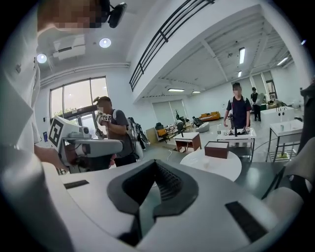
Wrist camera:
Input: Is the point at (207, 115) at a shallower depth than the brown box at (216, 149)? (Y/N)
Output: N
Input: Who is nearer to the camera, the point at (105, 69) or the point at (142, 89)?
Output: the point at (142, 89)
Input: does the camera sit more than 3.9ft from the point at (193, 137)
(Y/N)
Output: Y
